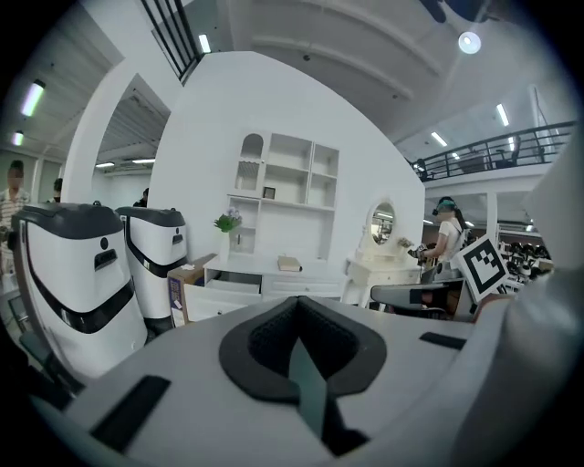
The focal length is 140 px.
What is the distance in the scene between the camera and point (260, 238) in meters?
1.411

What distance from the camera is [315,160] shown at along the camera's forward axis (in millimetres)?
1452

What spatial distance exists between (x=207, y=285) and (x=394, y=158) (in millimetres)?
2711

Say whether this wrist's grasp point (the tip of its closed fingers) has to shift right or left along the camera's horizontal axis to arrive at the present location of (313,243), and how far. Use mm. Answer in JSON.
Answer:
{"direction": "right", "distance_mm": 222}

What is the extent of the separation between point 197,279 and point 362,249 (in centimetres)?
175.9

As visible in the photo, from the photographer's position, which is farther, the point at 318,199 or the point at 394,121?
the point at 394,121

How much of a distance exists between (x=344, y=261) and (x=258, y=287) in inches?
45.56

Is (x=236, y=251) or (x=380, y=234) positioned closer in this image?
(x=236, y=251)

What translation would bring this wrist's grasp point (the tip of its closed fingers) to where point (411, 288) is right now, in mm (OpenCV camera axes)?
(140, 18, 25)

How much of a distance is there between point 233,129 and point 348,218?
166.8 cm

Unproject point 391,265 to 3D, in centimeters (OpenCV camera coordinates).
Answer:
(118.4, 41.1, 141.9)

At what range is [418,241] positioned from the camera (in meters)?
1.916

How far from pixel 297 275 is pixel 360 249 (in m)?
1.109

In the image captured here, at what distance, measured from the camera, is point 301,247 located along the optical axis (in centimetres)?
151.0

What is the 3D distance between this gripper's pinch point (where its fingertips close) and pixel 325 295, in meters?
0.956

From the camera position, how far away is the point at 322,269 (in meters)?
1.107

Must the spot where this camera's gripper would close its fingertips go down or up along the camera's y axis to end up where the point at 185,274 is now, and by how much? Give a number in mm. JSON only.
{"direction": "down", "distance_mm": 228}

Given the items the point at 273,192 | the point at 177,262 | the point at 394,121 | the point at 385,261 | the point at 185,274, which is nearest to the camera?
the point at 185,274

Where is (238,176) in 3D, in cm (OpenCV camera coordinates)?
(-47.5, -48.4, 111.3)

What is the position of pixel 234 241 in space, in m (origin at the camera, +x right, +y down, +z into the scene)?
(-0.539, 0.088, 1.203)

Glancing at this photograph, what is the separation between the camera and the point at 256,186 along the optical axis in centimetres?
112.0

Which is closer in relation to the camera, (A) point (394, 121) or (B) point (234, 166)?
(B) point (234, 166)

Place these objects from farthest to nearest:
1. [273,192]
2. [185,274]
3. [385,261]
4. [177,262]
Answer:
[385,261] → [273,192] → [177,262] → [185,274]

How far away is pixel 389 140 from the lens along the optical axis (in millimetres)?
1632

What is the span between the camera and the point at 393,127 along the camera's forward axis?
86.46 inches

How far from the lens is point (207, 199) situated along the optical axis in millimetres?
1277

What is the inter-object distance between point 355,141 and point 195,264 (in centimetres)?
219.2
